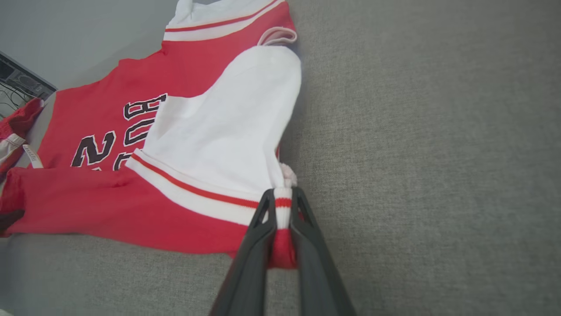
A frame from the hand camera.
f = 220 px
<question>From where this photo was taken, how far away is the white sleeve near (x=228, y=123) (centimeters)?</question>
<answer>14.2 cm</answer>
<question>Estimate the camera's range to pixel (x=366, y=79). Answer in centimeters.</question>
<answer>14.2 cm</answer>
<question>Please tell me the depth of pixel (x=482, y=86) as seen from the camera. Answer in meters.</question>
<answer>0.114 m</answer>
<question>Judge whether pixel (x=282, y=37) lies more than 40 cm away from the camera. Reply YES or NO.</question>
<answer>NO</answer>
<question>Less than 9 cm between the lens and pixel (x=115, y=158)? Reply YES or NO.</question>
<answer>NO</answer>
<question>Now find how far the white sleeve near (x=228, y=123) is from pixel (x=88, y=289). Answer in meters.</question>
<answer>0.176 m</answer>
